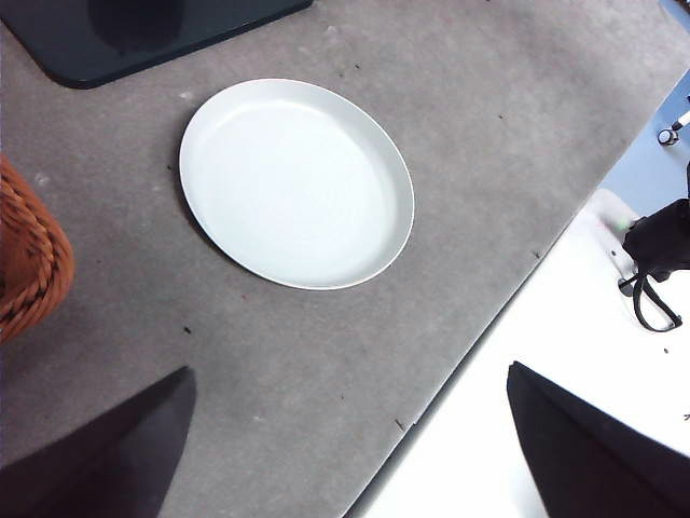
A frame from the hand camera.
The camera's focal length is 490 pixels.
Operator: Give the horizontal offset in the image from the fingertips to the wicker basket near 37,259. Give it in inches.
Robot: left 6.3 in
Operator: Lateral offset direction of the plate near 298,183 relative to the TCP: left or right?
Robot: left
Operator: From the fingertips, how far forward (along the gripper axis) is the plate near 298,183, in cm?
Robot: around 28.3 cm
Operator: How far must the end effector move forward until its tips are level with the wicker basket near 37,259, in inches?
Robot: around 4.9 in
